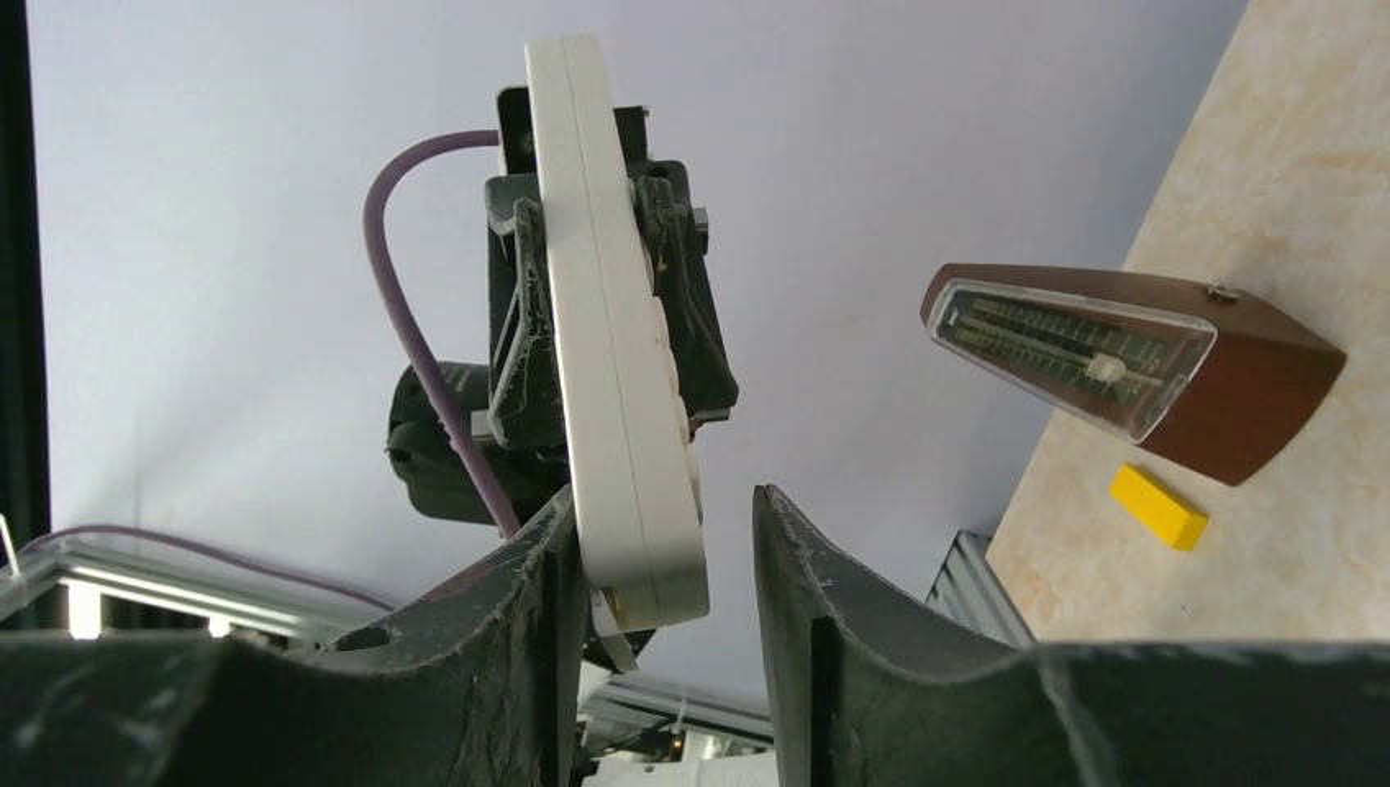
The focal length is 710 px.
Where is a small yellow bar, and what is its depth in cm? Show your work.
Position in the image: (1161, 509)
Edges: (1114, 480), (1198, 537)
Size in the image = √((1198 - 1114)² + (537 - 480)²) = 102 px
Actual size ≈ 6.8 cm
Distance from the camera = focal length × actual size / size in the image = 710 × 6.8 / 102 = 47.3 cm
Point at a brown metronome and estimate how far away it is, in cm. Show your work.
Position in the image: (1171, 359)
Edges: (977, 264), (1303, 423)
Size in the image = √((1303 - 977)² + (423 - 264)²) = 363 px
Actual size ≈ 19.1 cm
Distance from the camera = focal length × actual size / size in the image = 710 × 19.1 / 363 = 37.4 cm
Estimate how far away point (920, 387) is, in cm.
67.3
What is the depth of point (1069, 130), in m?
0.59
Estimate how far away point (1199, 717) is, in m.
0.03
